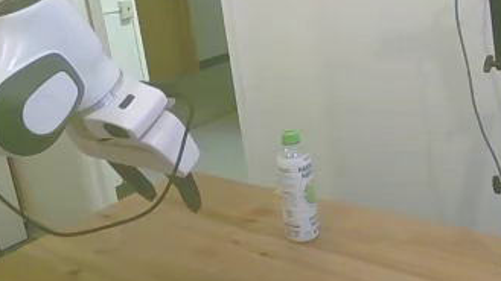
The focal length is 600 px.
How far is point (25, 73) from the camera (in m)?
0.591
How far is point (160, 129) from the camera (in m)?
0.687
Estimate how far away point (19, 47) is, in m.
0.601
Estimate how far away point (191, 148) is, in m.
0.716
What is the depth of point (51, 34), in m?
0.621
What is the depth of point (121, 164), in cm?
81.2
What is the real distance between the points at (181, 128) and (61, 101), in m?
0.146
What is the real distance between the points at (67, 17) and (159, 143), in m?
0.169
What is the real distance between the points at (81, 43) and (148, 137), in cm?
12.6
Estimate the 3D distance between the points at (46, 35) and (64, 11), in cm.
3.5
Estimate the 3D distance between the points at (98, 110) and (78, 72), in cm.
5.4
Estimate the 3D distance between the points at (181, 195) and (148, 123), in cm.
14.9
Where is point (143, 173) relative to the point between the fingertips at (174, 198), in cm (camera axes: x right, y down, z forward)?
-4.3, -3.3, 0.5
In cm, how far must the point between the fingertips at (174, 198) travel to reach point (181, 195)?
5.8
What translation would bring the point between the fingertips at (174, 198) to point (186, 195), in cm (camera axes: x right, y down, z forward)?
2.5, -1.3, -5.7
